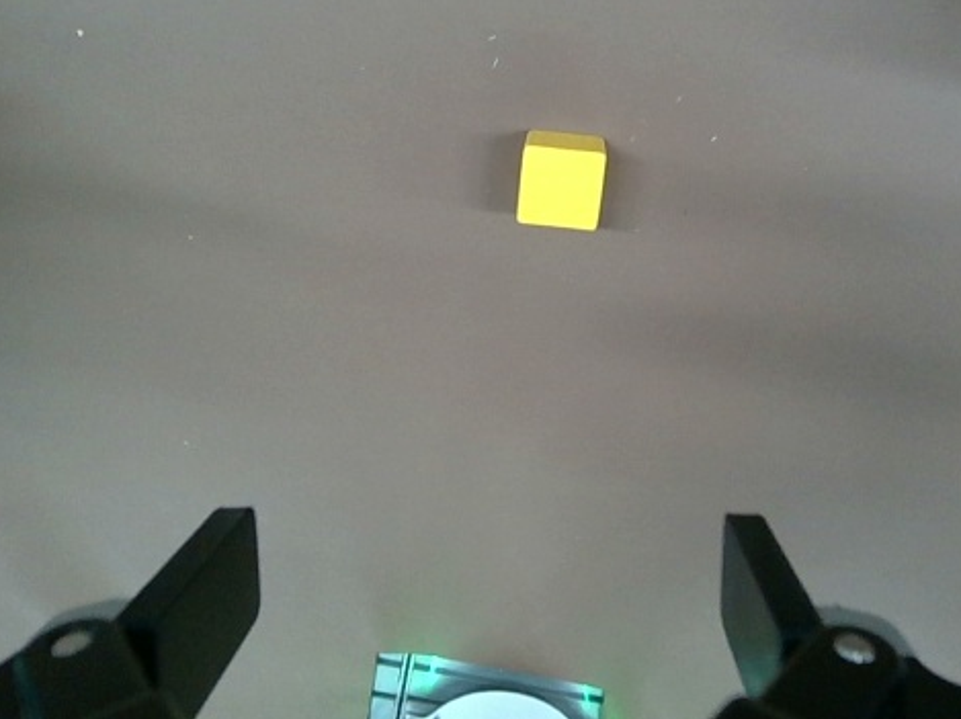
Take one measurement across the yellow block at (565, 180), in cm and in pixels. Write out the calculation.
Actual span: about 4.9 cm
Endpoints: (520, 176), (602, 184)
Span in pixels = sqrt((602 - 520)^2 + (184 - 176)^2) = 82 px
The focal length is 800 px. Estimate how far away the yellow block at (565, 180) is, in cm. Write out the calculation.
Distance = focal length * actual span / span in pixels = 800 * 4.9 / 82 = 47.8 cm
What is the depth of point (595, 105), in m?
0.510
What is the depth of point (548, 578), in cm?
63.9
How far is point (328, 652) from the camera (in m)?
0.675
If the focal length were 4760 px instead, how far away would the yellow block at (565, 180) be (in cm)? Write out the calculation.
Distance = focal length * actual span / span in pixels = 4760 * 4.9 / 82 = 284.4 cm
